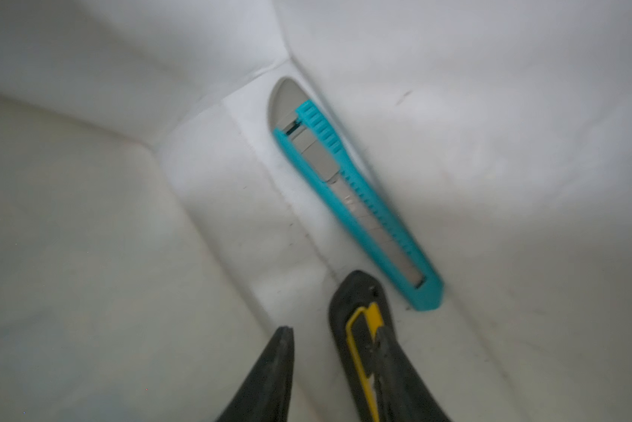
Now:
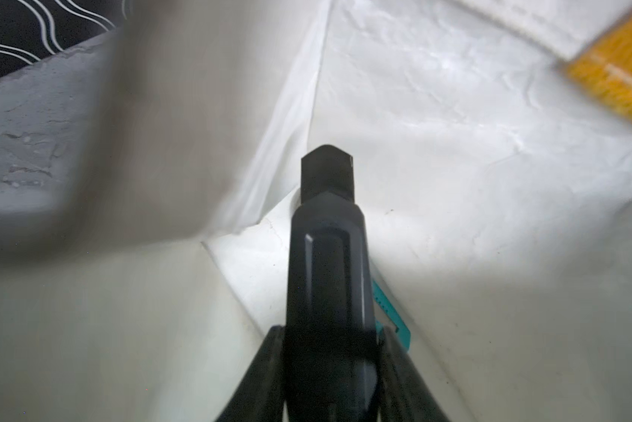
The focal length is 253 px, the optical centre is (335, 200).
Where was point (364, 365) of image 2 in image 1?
moved
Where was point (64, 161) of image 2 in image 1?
out of view
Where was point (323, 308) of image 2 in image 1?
moved
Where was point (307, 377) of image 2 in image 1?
moved
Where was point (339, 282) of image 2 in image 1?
moved
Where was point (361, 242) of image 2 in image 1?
moved
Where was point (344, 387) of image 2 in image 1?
moved
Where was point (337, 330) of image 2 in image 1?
moved
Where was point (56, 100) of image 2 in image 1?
out of view
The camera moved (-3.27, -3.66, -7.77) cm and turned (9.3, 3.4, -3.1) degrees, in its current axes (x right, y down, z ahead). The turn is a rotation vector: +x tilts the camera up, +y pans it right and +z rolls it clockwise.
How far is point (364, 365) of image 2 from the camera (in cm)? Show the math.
In image 1: it moved, so can't triangulate
Estimated depth ≈ 8.1 cm
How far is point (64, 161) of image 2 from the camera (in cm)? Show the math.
In image 1: out of view, so can't triangulate
Estimated depth ≈ 23.3 cm
